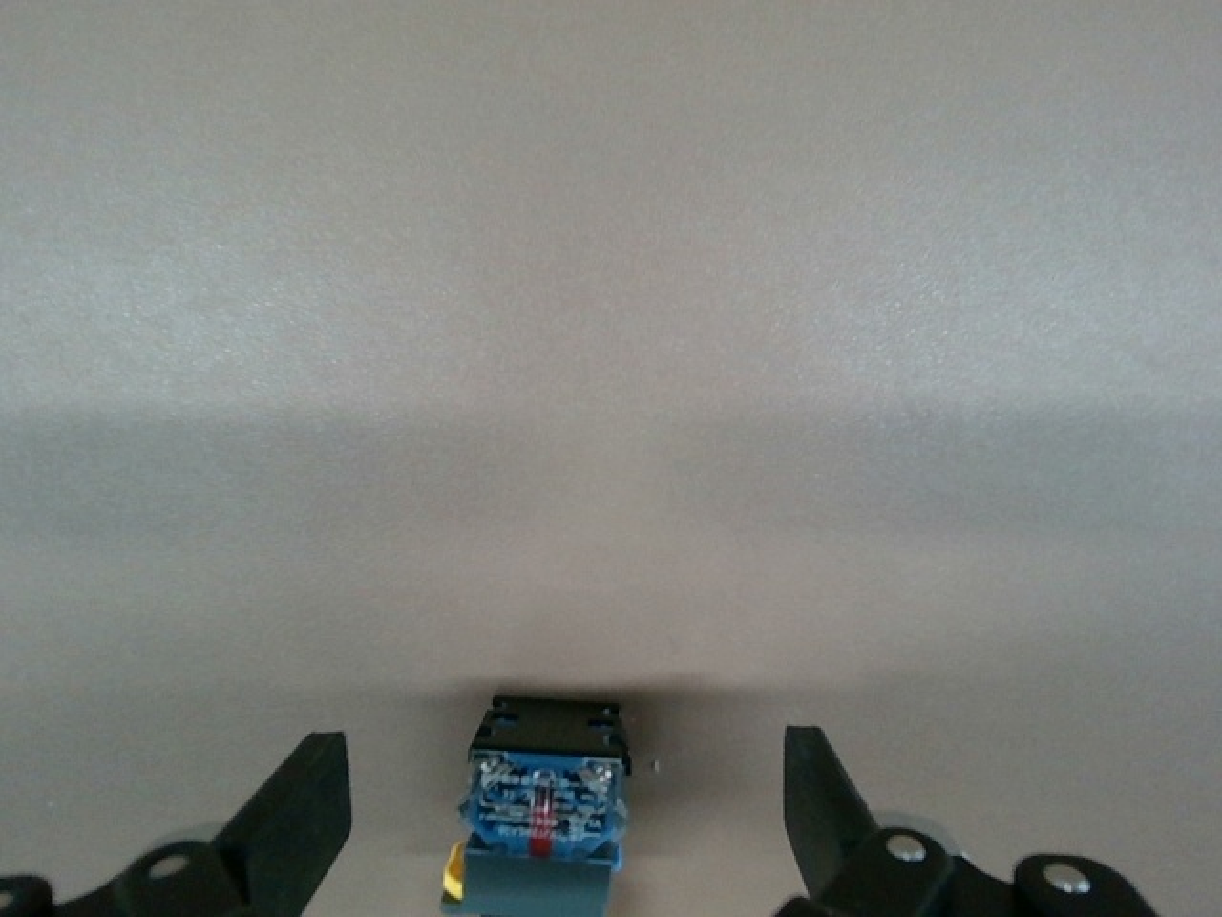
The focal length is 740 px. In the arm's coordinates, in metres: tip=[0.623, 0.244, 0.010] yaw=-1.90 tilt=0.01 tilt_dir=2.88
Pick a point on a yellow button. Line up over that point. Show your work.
Yellow button: at (453, 874)
Where the gripper would land: (570, 746)
Offset right in the picture ~ -0.027 m
Offset up in the picture ~ -0.029 m
Picture right, in the arm's axes = (cos(yaw), sin(yaw)) = (cos(-1.90), sin(-1.90)) = (-0.323, -0.946)
Picture up, in the arm's axes = (-sin(yaw), cos(yaw)) = (0.946, -0.323)
Move = offset right * picture right + offset up * picture up = -0.027 * (-0.323, -0.946) + (-0.029) * (0.946, -0.323) = (-0.019, 0.035) m
Target = tip + move = (0.623, 0.244) + (-0.019, 0.035) = (0.604, 0.279) m
Distance to move = sqrt((-0.019)**2 + 0.035**2) = 0.040 m
Lined up before the move (within 0.02 m)? 0.040 >= 0.02, so no
